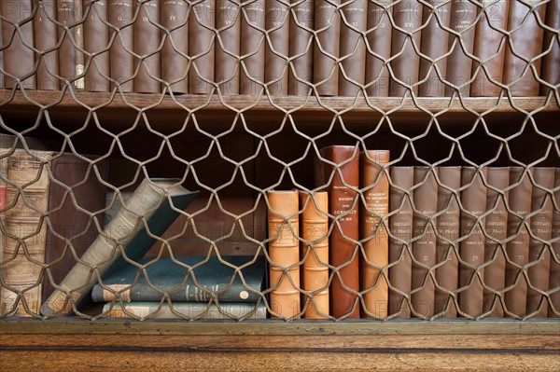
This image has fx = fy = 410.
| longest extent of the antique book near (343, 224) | 22.6 centimeters. |
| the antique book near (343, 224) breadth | 3.2 centimeters. |
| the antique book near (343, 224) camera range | 54.6 centimeters. |
